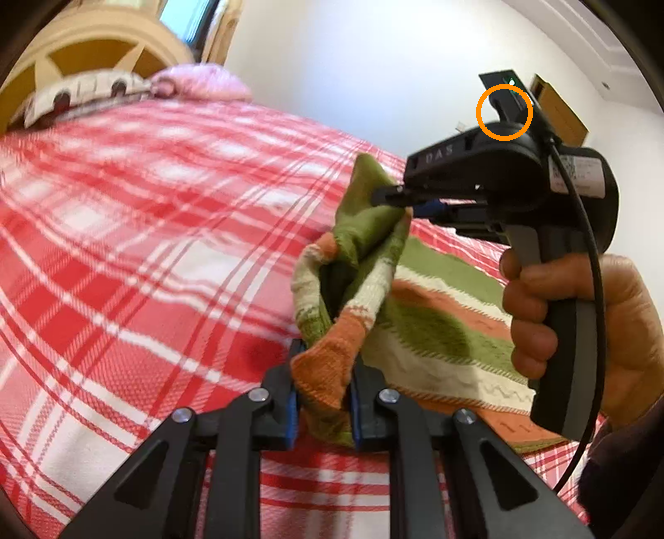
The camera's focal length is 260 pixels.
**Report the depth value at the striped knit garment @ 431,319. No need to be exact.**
21 centimetres

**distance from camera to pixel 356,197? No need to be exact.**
21 centimetres

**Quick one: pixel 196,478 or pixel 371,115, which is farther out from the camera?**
pixel 371,115

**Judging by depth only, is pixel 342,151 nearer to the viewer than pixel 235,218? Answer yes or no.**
no

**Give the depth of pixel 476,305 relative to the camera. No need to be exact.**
27 centimetres

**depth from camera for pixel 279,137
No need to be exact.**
61 centimetres

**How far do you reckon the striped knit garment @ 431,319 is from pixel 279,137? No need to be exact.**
63 centimetres

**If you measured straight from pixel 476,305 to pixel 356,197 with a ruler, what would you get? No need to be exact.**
20 centimetres

